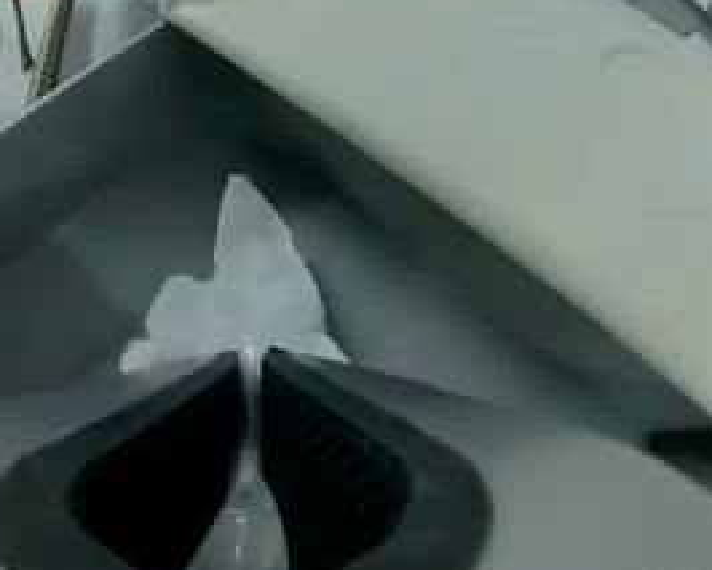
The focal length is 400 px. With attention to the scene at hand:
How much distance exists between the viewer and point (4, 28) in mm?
795

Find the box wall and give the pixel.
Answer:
[4,234]

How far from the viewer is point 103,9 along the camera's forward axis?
0.202m

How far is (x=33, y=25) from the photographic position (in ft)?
2.633

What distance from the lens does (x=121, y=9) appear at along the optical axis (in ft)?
0.670
